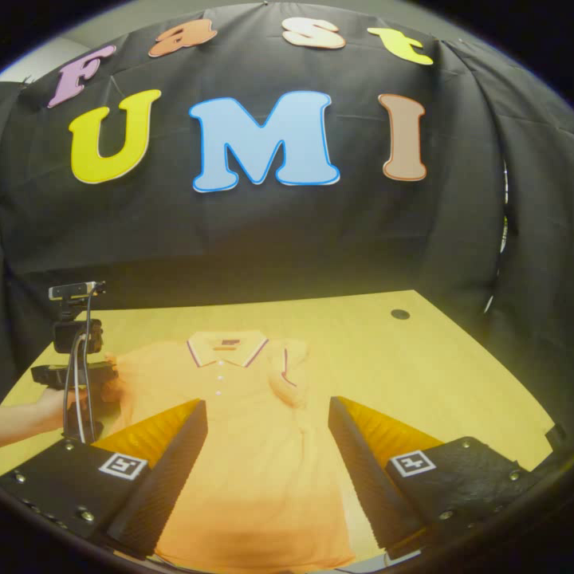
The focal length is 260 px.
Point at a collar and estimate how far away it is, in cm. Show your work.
Position in the image: (246, 341)
Opposite edges: (190, 350), (262, 348)
Apparent size = √((262 - 190)² + (350 - 348)²) = 72 px
Actual size ≈ 15.3 cm
Depth = focal length · actual size / apparent size = 260 · 15.3 / 72 = 55.2 cm
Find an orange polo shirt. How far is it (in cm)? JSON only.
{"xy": [257, 487], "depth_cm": 24.0}
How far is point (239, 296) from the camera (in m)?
0.707
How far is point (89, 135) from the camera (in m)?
0.427
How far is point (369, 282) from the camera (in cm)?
72.1
